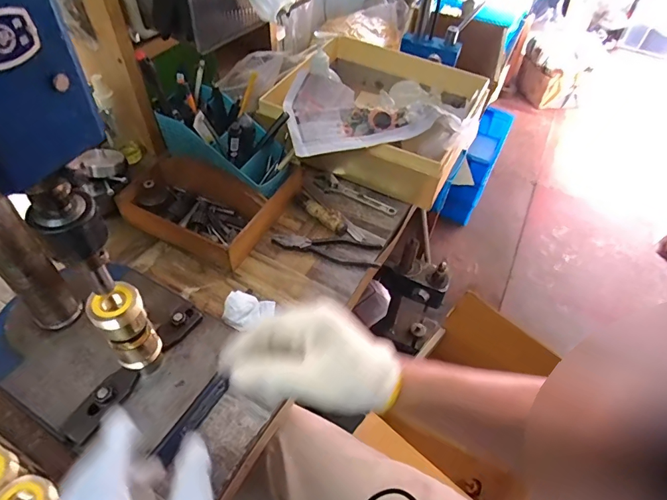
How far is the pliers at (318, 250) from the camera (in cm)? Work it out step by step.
Edges: (274, 234), (379, 249)
Physical size across the line of sight ~ 15.3 cm
Size in the image = sqrt((379 - 274)**2 + (249 - 234)**2) = 106 px
Focal length ~ 430 px
Distance = focal length * physical size / size in the image = 430 * 15.3 / 106 = 62.1 cm
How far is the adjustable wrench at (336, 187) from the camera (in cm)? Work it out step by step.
Edges: (318, 173), (394, 216)
Physical size across the line of sight ~ 14.0 cm
Size in the image = sqrt((394 - 318)**2 + (216 - 173)**2) = 87 px
Distance = focal length * physical size / size in the image = 430 * 14.0 / 87 = 69.2 cm
